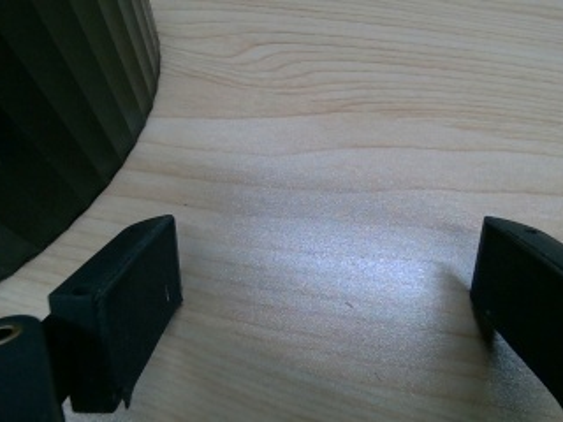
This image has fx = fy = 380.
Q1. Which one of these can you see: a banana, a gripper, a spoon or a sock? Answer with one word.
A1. Gripper

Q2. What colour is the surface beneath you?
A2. Light beige, with a wood grain

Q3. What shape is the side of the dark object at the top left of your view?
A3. Its side is curved, with ridges running along it.

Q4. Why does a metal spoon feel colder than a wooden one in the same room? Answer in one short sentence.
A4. Metal conducts heat away from your hand faster than wood does.

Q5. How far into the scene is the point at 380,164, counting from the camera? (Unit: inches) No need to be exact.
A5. 5

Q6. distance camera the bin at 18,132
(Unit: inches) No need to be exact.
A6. 3

